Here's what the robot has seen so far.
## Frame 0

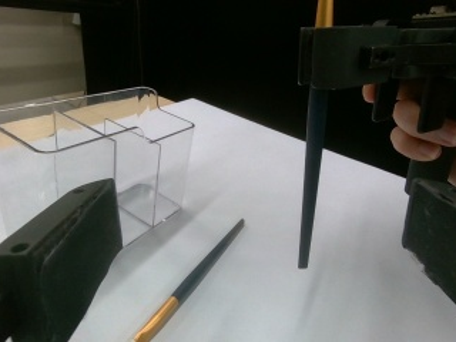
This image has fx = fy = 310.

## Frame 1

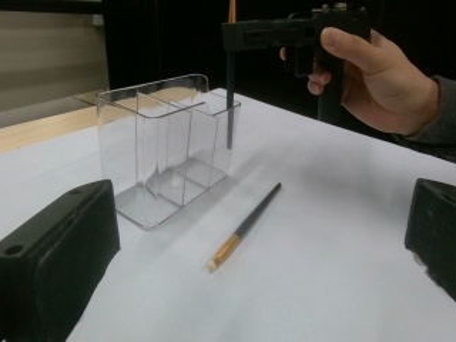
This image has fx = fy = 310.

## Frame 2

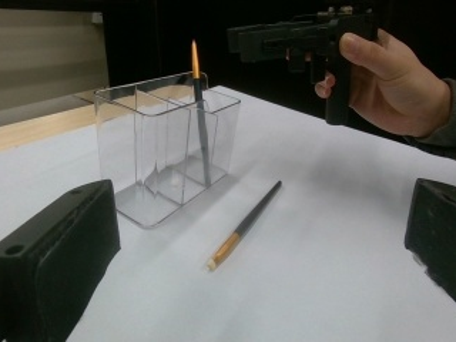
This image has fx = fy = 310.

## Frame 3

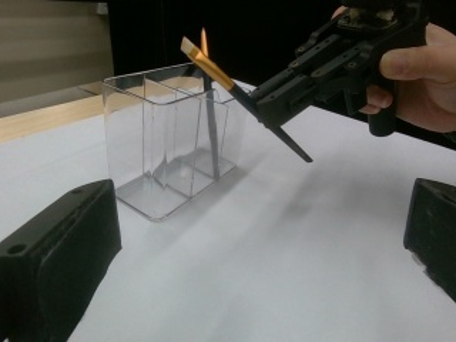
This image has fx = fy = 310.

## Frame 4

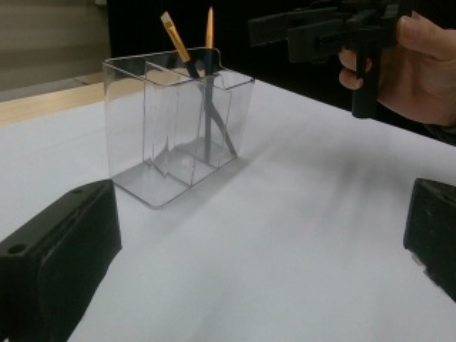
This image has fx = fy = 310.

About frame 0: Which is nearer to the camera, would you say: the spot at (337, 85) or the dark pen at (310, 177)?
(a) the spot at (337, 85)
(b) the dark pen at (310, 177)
a
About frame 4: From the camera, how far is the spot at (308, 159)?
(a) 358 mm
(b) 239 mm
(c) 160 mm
a
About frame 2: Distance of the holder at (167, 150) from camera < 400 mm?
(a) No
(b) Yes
b
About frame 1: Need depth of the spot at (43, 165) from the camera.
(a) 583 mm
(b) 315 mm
b
